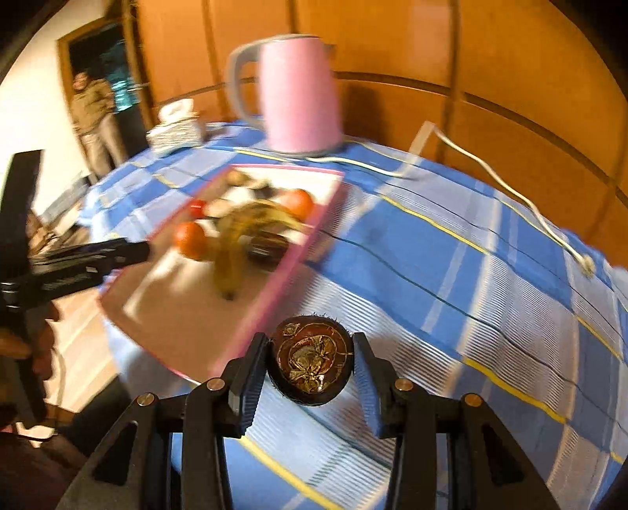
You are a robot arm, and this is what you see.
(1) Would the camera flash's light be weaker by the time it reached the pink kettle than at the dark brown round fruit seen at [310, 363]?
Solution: yes
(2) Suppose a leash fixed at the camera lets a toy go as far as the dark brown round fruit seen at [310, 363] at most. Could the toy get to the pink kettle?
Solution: no
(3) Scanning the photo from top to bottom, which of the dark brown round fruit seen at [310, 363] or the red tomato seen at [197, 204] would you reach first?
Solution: the red tomato
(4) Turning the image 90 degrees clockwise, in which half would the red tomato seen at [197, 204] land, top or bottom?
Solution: top
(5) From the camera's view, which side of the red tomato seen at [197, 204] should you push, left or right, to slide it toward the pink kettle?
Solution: left
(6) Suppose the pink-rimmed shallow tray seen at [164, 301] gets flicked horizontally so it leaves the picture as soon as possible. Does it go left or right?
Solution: left
